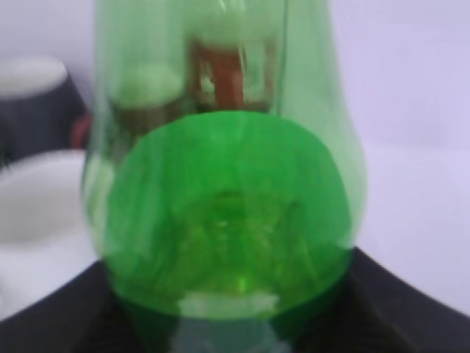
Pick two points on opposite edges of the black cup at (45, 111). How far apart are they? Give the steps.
Physical span ≈ 10.1 cm
Edges: (45, 57), (45, 151)
Span in pixels = 151 − 57 = 94 px
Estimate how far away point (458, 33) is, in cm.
31.7
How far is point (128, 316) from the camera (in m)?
0.075
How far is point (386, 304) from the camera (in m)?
0.069
